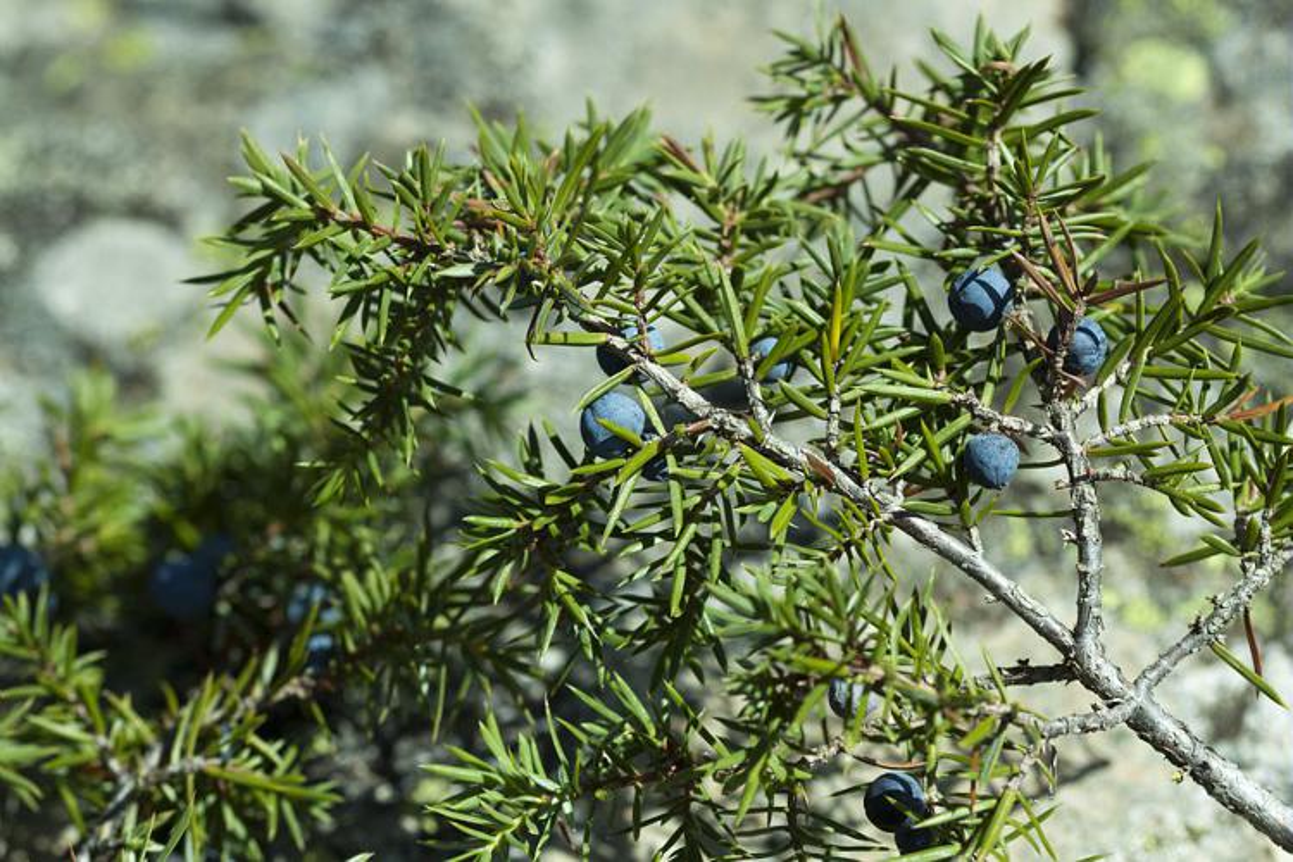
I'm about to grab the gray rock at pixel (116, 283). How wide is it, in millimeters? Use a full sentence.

Side to side, the width of the gray rock at pixel (116, 283) is about 25 mm.

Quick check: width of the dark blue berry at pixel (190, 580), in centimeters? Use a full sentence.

To grasp the dark blue berry at pixel (190, 580), the gripper must open about 0.7 cm.

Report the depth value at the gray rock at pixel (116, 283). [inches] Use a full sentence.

From the viewpoint of this photo, the gray rock at pixel (116, 283) is 10.6 in away.

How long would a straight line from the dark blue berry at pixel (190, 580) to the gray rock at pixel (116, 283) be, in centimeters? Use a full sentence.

The gray rock at pixel (116, 283) lies at a distance from the dark blue berry at pixel (190, 580) of about 8.2 cm.

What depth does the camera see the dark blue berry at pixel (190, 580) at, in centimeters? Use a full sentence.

In camera coordinates, the dark blue berry at pixel (190, 580) has a depth of 20.3 cm.

